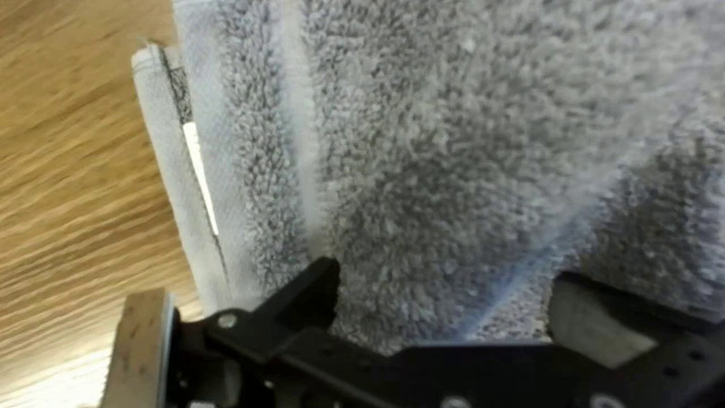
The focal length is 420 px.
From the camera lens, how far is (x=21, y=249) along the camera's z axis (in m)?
0.179

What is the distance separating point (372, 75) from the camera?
135mm

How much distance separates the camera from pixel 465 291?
0.140 meters

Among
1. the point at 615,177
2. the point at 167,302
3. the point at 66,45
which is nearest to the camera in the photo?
the point at 167,302

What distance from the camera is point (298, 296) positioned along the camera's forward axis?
0.111 m

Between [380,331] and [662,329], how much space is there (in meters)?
0.071

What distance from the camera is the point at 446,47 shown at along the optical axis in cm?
12.7

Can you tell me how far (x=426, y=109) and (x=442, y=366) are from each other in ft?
0.263

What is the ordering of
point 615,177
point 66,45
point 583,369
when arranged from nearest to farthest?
point 583,369
point 615,177
point 66,45

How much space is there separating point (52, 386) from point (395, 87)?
205mm

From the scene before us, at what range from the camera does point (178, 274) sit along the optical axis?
0.548 ft

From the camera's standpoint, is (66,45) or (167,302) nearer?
(167,302)

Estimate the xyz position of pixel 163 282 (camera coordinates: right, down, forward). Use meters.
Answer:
(-0.081, 0.031, 0.170)

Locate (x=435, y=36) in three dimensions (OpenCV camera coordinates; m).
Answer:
(0.022, -0.052, 0.127)

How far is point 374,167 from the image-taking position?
5.46 inches

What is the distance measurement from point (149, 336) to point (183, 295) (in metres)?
0.082

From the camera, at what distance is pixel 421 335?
0.090m

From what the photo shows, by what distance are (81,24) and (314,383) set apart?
0.153 m

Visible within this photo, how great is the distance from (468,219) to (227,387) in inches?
3.30

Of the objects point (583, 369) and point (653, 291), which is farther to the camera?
point (653, 291)

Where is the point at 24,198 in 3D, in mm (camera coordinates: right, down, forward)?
(-141, -3, 173)

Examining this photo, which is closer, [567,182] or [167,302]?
[167,302]

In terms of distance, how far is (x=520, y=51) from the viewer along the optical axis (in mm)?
120
